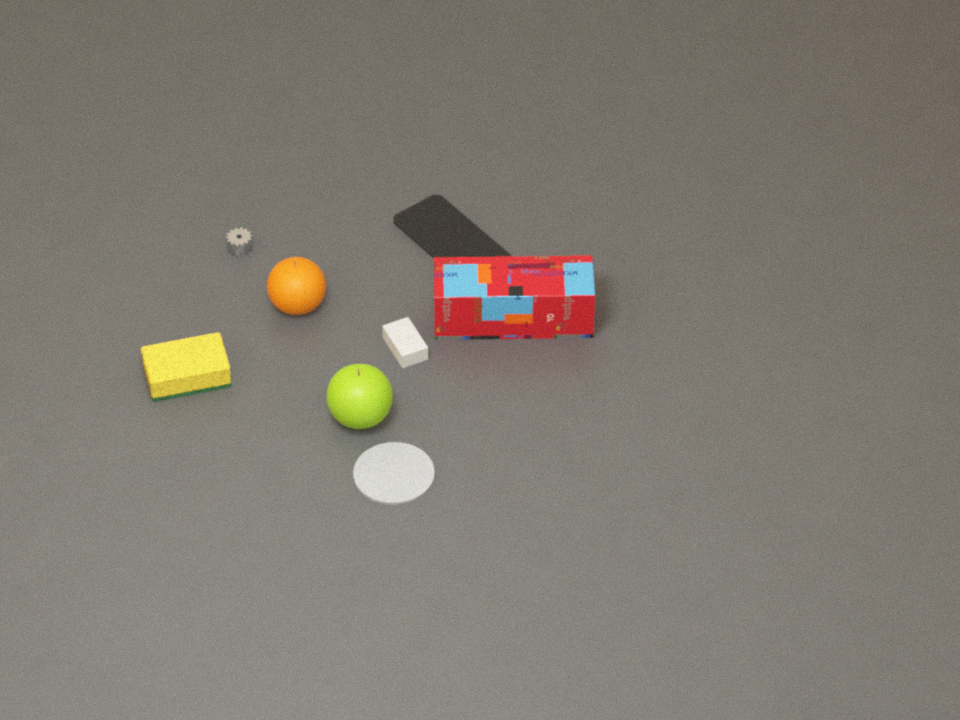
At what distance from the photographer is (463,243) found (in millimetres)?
3520

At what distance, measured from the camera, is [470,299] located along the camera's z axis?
3.361 meters

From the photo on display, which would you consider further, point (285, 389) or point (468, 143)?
point (468, 143)

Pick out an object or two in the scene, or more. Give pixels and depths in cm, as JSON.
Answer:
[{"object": "sponge", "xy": [186, 367], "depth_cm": 332.7}, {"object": "phone", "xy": [445, 230], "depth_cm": 353.6}]

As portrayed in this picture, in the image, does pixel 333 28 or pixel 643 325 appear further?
pixel 333 28

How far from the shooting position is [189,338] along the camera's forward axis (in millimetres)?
3361

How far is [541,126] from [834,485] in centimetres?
72.0

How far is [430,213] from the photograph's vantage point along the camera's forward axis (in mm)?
3558

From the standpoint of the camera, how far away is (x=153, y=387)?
130.59 inches

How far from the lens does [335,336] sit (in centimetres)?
341.5

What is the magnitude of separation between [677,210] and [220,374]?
0.653 meters

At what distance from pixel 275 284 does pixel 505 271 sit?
283 mm

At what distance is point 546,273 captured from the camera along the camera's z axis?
133.35 inches

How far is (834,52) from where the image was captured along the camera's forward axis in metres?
3.799

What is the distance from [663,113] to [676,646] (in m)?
0.905

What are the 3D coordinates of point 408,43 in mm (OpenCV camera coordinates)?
(-98, -436, 3810)

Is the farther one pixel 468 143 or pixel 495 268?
pixel 468 143

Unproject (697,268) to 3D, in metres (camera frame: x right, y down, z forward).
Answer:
(0.275, -0.116, 3.501)
